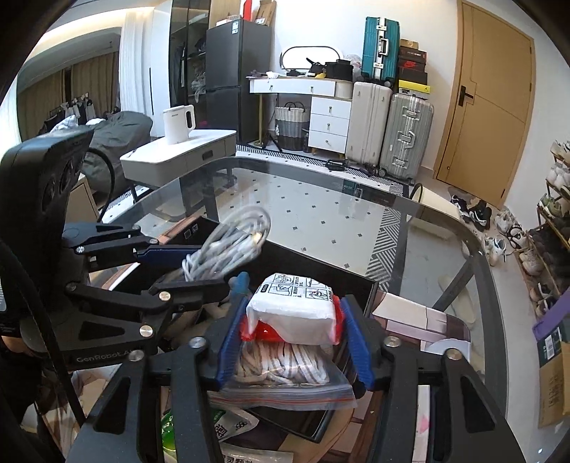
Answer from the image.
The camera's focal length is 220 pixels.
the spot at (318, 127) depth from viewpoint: 66.1 in
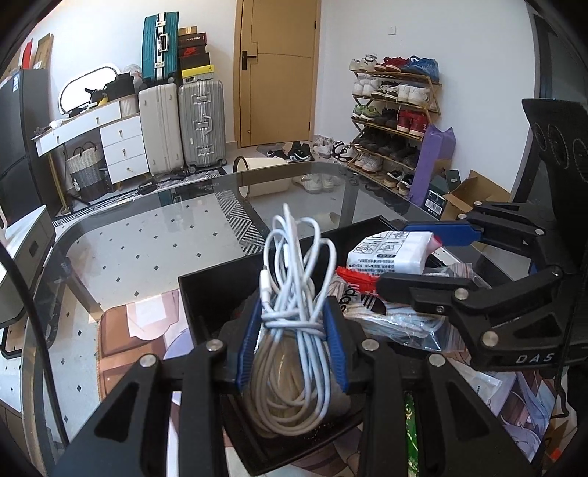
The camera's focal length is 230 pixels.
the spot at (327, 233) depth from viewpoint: 6.8 in
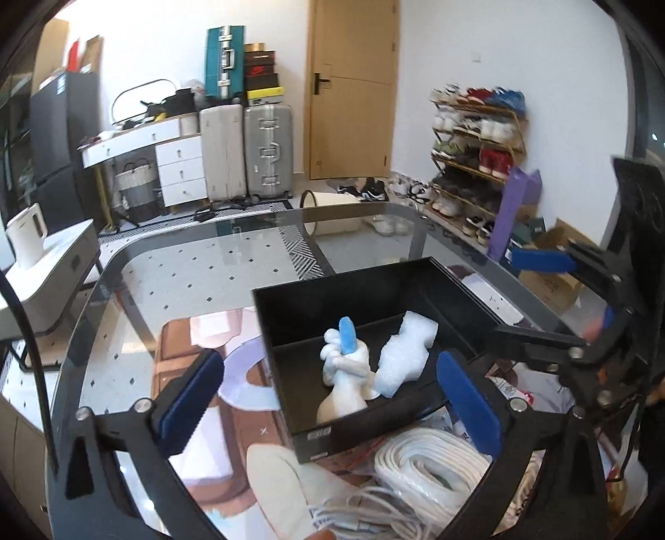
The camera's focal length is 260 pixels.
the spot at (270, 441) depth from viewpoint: 6.3 in
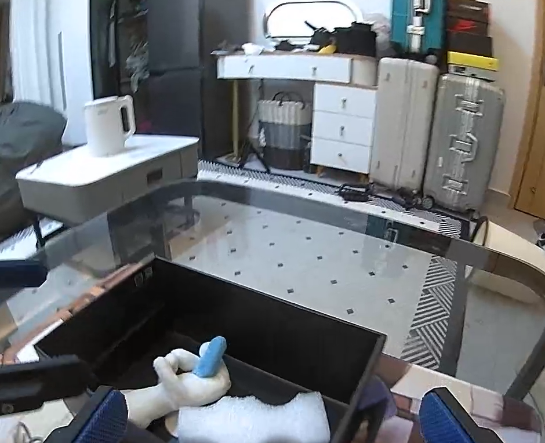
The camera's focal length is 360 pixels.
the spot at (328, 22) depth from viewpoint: 78.4 in
